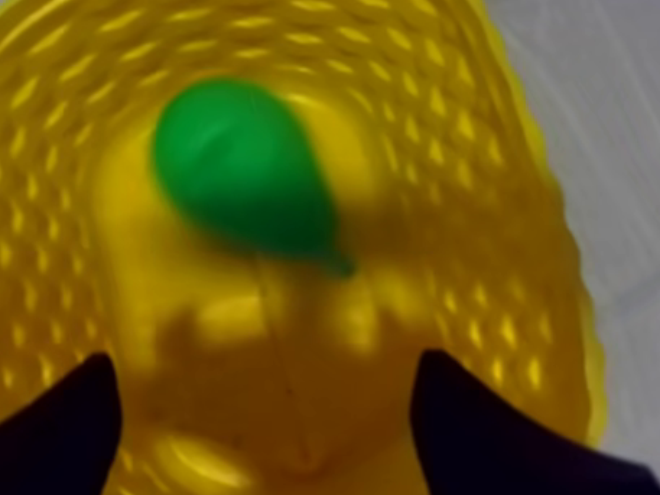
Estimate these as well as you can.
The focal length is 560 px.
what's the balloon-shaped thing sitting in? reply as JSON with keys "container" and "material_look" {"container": "basket", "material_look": "shiny plastic"}
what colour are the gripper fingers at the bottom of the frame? black or very dark
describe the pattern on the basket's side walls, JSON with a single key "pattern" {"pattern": "rows of small repeated holes or dimples, like a woven look"}
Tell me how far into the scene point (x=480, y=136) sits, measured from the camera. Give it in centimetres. 18.3
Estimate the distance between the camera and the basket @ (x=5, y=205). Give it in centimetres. 17.2
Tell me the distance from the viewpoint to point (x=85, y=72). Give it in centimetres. 19.2
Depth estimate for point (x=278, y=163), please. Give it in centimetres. 23.4
